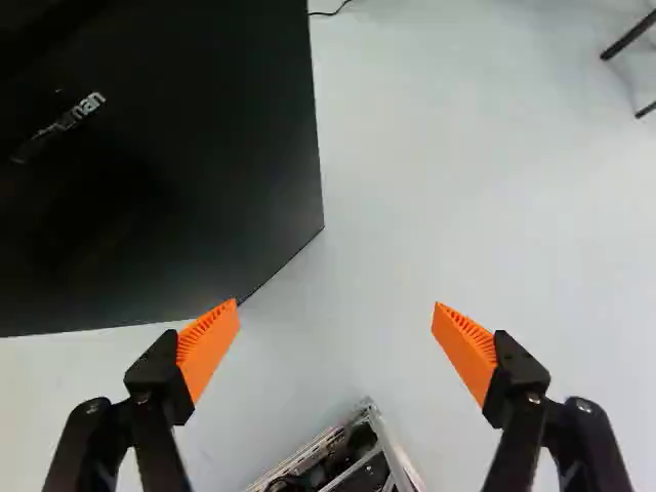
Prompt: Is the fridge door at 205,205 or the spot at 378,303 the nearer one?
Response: The fridge door at 205,205.

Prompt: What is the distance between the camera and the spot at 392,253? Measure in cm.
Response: 90.9 cm.

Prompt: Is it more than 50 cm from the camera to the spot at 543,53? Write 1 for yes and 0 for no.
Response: 1

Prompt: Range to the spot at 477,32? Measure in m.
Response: 1.131 m.

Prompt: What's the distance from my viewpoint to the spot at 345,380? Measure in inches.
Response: 31.6 in.

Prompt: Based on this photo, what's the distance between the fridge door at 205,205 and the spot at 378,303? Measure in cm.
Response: 65.2 cm.

